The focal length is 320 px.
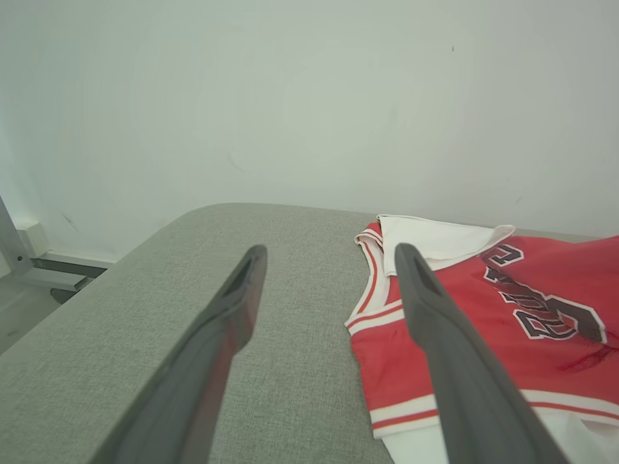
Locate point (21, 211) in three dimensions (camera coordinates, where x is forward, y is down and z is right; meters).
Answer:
(0.815, -0.052, -0.737)

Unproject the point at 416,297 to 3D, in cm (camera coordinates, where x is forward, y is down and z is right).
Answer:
(8.4, 1.8, 3.0)

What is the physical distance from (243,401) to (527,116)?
62.2cm

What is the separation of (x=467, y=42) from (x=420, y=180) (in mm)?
238

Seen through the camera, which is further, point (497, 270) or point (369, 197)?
point (369, 197)

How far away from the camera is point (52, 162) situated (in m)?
0.74

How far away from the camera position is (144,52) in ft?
1.99

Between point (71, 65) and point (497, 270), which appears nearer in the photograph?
point (497, 270)

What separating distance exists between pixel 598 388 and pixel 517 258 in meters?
0.12

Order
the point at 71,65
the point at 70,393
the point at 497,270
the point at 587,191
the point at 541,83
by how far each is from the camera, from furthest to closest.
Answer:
the point at 71,65 > the point at 587,191 > the point at 541,83 > the point at 497,270 > the point at 70,393

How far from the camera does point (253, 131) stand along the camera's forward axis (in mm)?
628

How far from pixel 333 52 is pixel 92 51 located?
470 mm

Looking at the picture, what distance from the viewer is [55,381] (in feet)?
0.74

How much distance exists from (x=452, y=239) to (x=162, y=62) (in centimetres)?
60.9

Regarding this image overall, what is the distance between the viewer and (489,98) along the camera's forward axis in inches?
20.81

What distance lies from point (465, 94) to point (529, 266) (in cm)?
39.1

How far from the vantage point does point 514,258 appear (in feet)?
0.91

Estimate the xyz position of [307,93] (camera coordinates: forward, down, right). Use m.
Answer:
(0.582, -0.254, -0.001)

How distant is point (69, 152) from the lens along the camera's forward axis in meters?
0.72

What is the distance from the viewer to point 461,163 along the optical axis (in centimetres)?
57.8

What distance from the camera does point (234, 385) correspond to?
0.716 feet

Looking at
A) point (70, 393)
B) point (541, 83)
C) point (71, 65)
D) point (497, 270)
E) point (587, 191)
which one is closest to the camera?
point (70, 393)

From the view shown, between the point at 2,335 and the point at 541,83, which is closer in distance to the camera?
the point at 541,83
